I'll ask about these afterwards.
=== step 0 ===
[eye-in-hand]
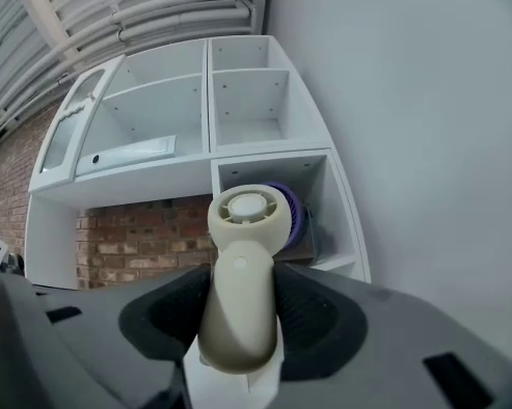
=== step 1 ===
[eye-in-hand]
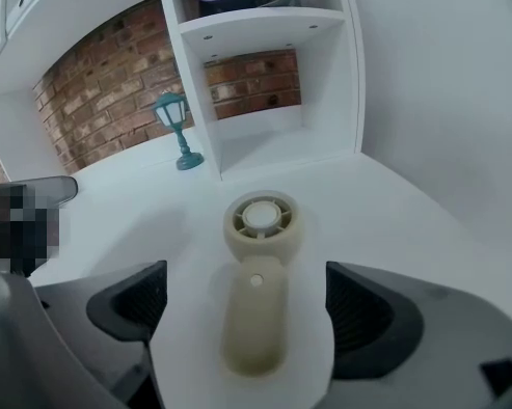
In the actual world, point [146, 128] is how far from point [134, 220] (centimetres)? approximately 41.0 cm
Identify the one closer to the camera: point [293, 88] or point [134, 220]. point [134, 220]
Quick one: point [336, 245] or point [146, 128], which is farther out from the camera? point [146, 128]
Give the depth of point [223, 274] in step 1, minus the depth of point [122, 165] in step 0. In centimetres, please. -14.1 cm
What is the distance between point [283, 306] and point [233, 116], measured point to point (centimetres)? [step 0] approximately 69.8 cm
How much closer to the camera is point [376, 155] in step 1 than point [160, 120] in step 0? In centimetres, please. 10.4 cm
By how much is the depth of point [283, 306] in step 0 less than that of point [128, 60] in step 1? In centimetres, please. 19.2 cm
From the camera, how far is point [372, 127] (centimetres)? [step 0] approximately 42.9 cm
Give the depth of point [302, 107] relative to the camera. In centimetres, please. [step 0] approximately 43.0 cm
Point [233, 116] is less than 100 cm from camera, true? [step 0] yes
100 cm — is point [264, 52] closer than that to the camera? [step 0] yes
